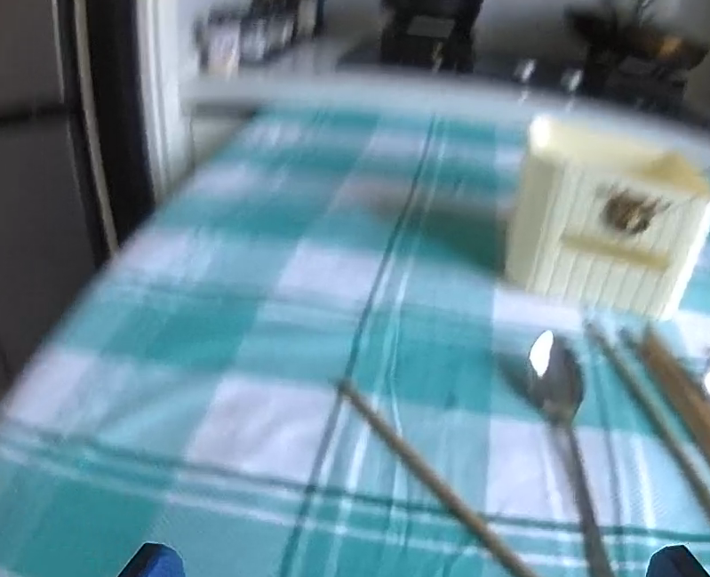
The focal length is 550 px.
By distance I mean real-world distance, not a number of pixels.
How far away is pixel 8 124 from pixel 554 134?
0.97 m

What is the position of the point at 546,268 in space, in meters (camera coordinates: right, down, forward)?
(0.158, -0.020, 0.439)

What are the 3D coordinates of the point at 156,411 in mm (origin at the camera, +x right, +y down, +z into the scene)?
(-130, 75, 335)

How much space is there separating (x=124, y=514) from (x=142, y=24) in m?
0.77

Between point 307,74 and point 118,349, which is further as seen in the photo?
point 307,74

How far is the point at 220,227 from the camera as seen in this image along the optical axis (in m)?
0.54

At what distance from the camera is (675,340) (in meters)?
0.42

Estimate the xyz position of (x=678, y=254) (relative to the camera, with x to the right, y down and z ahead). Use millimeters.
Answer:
(262, -38, 397)

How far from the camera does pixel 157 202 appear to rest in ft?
3.06

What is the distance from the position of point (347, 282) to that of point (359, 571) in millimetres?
261

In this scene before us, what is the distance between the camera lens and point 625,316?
44.0cm

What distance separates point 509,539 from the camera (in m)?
0.26

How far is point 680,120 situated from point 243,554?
1.05 m

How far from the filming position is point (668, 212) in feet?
1.25

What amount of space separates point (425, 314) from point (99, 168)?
29.87 inches

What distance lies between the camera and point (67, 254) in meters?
1.03

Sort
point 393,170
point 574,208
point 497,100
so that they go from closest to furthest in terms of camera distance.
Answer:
1. point 574,208
2. point 393,170
3. point 497,100

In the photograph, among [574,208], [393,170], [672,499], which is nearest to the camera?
[672,499]

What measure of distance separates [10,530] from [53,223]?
893 mm

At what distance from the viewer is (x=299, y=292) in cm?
44.7

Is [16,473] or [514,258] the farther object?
[514,258]

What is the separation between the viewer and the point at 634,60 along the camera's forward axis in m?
0.93

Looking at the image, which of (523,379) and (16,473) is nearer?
(16,473)
